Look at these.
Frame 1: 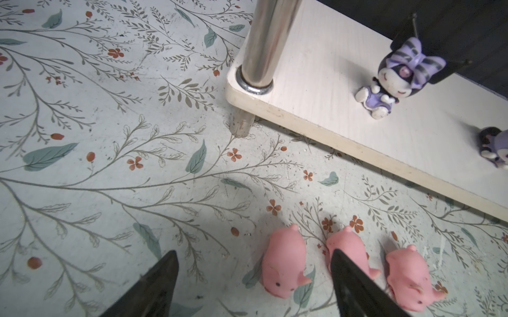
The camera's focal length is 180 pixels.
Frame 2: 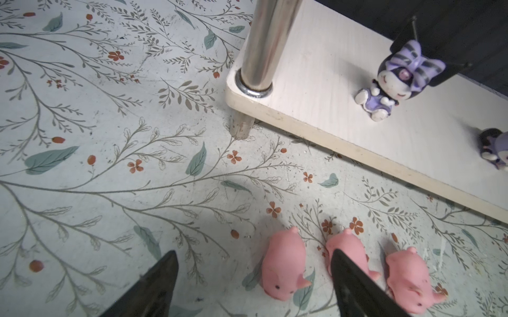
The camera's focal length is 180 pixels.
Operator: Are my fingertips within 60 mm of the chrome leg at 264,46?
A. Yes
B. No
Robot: B
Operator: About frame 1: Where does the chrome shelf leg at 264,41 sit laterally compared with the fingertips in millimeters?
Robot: 8 mm to the right
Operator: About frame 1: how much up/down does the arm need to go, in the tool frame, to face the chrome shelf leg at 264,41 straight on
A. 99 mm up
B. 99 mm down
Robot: A
